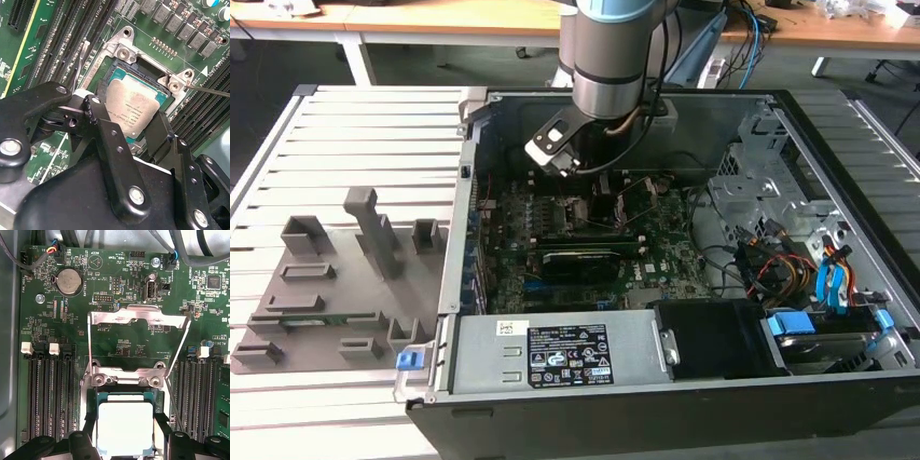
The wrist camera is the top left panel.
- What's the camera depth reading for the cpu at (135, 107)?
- 0.145 m
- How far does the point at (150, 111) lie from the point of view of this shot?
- 0.146 m
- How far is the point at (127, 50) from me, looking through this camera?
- 0.134 m
